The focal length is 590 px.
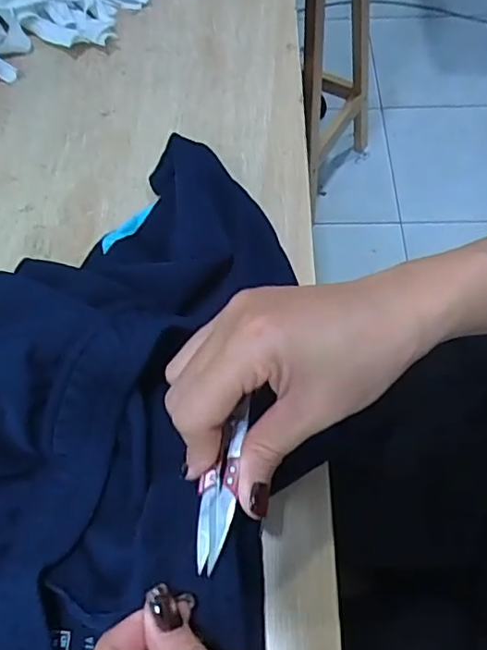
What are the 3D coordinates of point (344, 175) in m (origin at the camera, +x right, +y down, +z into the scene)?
(0.249, -0.371, 1.453)

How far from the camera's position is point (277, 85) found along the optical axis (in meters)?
0.49

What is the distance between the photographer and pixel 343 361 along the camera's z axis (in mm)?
248

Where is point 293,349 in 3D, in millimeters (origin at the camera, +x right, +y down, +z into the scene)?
(21, 10, 242)

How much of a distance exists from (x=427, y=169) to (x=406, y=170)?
0.181 ft

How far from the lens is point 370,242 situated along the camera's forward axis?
136.9 cm

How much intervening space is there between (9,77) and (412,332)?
411 millimetres

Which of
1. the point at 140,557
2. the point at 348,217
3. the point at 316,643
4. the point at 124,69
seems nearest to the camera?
the point at 140,557

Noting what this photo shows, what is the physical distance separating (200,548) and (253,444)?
5.1cm

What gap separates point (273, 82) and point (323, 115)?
43.44 inches

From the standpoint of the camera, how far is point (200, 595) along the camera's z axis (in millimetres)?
251

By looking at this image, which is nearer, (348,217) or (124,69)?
(124,69)

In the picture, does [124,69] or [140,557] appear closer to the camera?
[140,557]

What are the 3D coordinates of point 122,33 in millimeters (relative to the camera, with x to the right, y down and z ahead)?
(-107, -257, 514)

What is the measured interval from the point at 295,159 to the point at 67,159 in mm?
174

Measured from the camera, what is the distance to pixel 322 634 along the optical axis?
0.977 feet

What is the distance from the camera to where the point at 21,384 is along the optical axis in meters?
0.30

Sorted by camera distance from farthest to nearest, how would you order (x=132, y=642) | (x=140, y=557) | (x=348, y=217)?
(x=348, y=217) → (x=140, y=557) → (x=132, y=642)

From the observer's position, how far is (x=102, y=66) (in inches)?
19.43

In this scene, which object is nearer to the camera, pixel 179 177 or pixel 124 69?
pixel 179 177

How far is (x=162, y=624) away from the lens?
0.734ft

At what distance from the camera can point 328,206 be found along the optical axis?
1409 millimetres

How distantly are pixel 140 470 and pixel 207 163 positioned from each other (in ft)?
0.71
